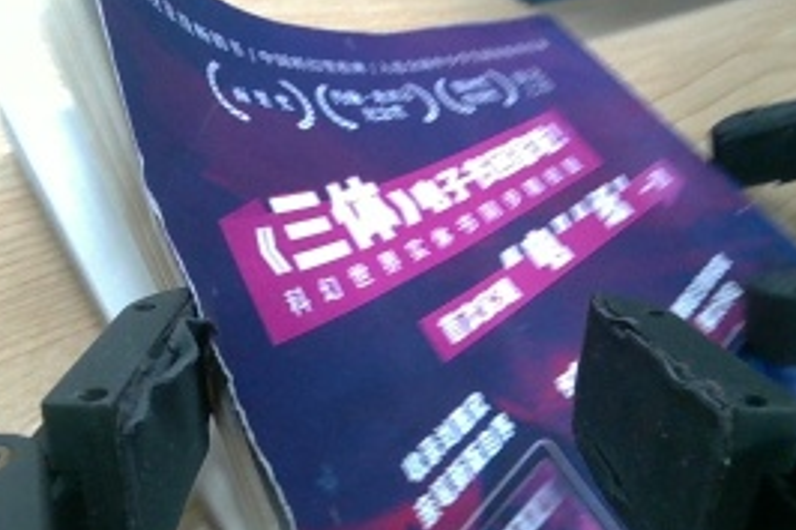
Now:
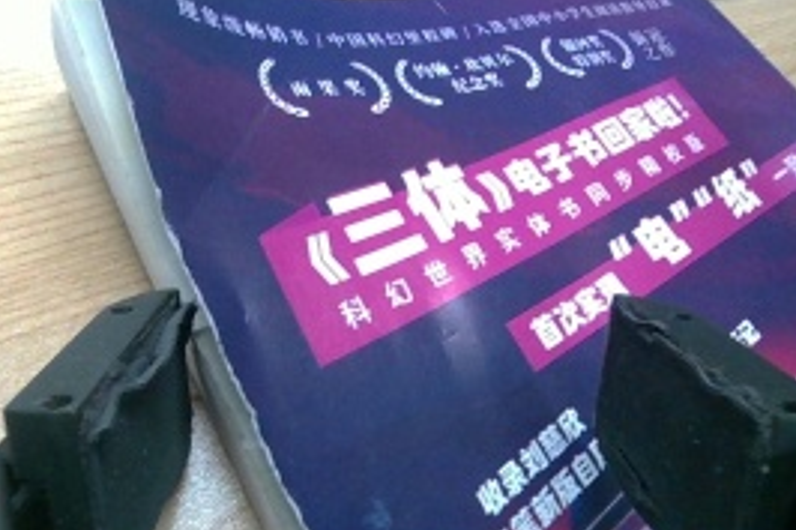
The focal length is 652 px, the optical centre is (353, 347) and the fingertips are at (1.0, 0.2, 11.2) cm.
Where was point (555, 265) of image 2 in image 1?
[457, 272]
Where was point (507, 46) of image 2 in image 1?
[408, 84]
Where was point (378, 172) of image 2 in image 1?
[307, 181]
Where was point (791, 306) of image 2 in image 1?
[660, 298]
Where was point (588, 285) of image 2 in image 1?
[485, 289]
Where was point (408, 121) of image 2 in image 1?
[329, 140]
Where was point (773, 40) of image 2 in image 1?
[641, 71]
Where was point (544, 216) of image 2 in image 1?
[447, 230]
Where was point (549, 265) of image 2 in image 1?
[452, 272]
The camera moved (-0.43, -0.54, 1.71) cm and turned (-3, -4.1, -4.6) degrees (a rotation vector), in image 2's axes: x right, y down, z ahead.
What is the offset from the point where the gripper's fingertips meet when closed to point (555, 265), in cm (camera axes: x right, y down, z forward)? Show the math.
In image 1: (457, 272)
Lens distortion: small
Corrected for the turn = (457, 272) rotated by (3, 4.1, 4.6) degrees = (514, 247)
Parallax in x = 514 - 555 = -41 px
Pixels from centre = 514 - 353 = 161 px
Depth = (focal length * move right - pixels from centre * move ahead) / parallax = (652 * (-0.43) - 161 * 1.71) / (-41) = (-280.36 - 275.31) / (-41) = -555.67 / (-41) = 13.6 cm
Right of the camera = (x - centre x) * depth / focal length = (555 - 353) * 13.6 / 652 = 4.2 cm
Down from the camera = (y - centre y) * depth / focal length = (265 - 347) * 13.6 / 652 = -1.7 cm
Offset = (right, down, depth) - fingertips = (4.2, -1.7, 13.6) - (1.0, 0.2, 11.2) = (3.2, -1.9, 2.4) cm
Is that point where the fingertips would close? no
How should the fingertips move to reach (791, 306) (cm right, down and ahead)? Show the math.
In image 1: (660, 298)
Lens distortion: small
Corrected for the turn = (660, 298) rotated by (3, 4.1, 4.6) degrees = (725, 289)
Parallax in x = 725 - 791 = -66 px
Pixels from centre = 725 - 353 = 372 px
Depth = (focal length * move right - pixels from centre * move ahead) / parallax = (652 * (-0.43) - 372 * 1.71) / (-66) = (-280.36 - 636.12) / (-66) = -916.48 / (-66) = 13.9 cm
Right of the camera = (x - centre x) * depth / focal length = (791 - 353) * 13.9 / 652 = 9.3 cm
Down from the camera = (y - centre y) * depth / focal length = (306 - 347) * 13.9 / 652 = -0.9 cm
Offset = (right, down, depth) - fingertips = (9.3, -0.9, 13.9) - (1.0, 0.2, 11.2) = (8.3, -1.1, 2.7) cm
Is that point where the fingertips would close? no
